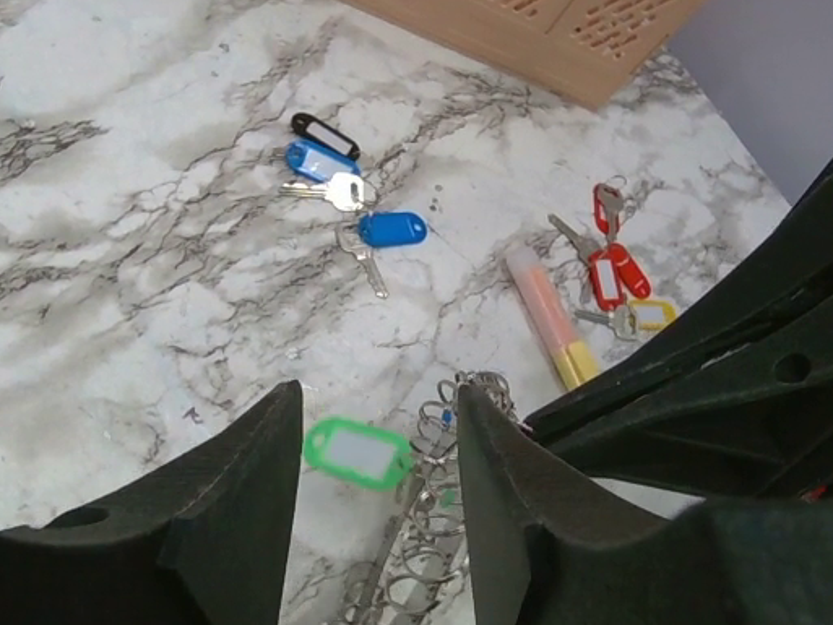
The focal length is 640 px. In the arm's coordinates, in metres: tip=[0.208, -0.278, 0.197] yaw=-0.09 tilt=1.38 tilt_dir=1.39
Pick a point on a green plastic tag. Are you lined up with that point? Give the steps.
Green plastic tag: pixel (358, 453)
Going straight down, the gripper lands at: (236, 525)
Offset right in the image ≈ 0.059 m
Offset up in the image ≈ 0.041 m
Image right, in the arm's axes = (cos(yaw), sin(yaw)) = (cos(-0.09), sin(-0.09)) = (0.996, -0.090)
Image up, in the arm's axes = (-sin(yaw), cos(yaw)) = (0.090, 0.996)
Move = offset right × image right + offset up × image up = 0.059 × (0.996, -0.090) + 0.041 × (0.090, 0.996) = (0.062, 0.036) m
Target = tip + move = (0.208, -0.278) + (0.062, 0.036) = (0.270, -0.242) m
Length of the move = √(0.062² + 0.036²) = 0.072 m
Lined up (within 0.02 m)? 0.072 ≥ 0.02, so no
